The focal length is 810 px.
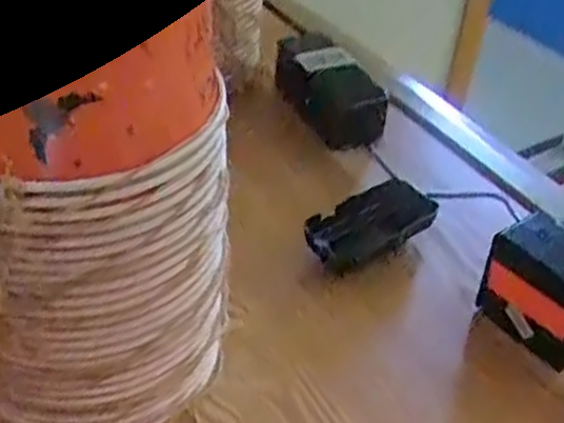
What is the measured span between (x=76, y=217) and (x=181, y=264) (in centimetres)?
7.2

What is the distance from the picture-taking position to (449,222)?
0.664m

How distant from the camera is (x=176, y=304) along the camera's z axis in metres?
0.436

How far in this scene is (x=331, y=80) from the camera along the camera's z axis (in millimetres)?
749

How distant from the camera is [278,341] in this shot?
0.549m

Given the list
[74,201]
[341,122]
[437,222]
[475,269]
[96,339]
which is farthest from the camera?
[341,122]

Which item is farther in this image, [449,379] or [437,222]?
[437,222]

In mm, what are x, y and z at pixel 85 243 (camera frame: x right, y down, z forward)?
(-91, 15, 374)

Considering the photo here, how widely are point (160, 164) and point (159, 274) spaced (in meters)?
0.063

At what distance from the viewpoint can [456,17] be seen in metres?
1.573

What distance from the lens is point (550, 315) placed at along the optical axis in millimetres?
528

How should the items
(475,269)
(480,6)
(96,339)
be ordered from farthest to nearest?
(480,6) → (475,269) → (96,339)

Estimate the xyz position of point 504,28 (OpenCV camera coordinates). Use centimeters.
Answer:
(70.9, -58.2, 256.9)

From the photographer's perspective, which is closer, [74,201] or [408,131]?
[74,201]

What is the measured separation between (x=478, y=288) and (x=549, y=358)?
0.239 ft

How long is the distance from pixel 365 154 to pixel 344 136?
2.6 cm

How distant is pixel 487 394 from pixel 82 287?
11.04 inches

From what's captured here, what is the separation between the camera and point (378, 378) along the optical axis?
0.548 m

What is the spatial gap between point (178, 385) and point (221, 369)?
0.167ft

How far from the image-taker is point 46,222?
35.9 centimetres

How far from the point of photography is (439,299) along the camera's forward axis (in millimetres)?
599

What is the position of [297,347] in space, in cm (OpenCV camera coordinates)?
(1.0, 9.2, 54.8)
